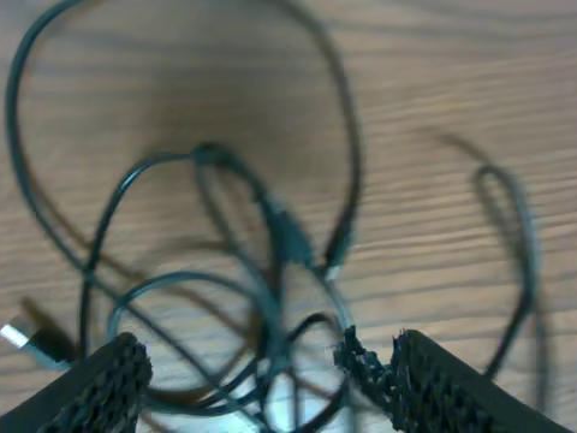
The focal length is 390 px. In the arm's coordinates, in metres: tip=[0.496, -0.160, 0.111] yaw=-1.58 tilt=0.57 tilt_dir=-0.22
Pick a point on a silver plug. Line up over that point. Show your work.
Silver plug: pixel (24, 339)
Spot straight below the gripper: (237, 302)
Offset right in the picture: about -0.104 m
Offset up in the picture: about -0.018 m
Picture right, in the arm's axes = (cos(yaw), sin(yaw)) = (cos(-1.58), sin(-1.58)) = (-0.009, -1.000)
Picture up, in the arm's axes = (-sin(yaw), cos(yaw)) = (1.000, -0.009)
Move = offset right * picture right + offset up * picture up = -0.104 * (-0.009, -1.000) + (-0.018) * (1.000, -0.009) = (-0.017, 0.104) m
New position = tip + move = (0.496, -0.160) + (-0.017, 0.104) = (0.479, -0.056) m
Length of the move = sqrt((-0.017)^2 + 0.104^2) = 0.105 m
Lined up already (within 0.02 m)? 0.105 >= 0.02, so no
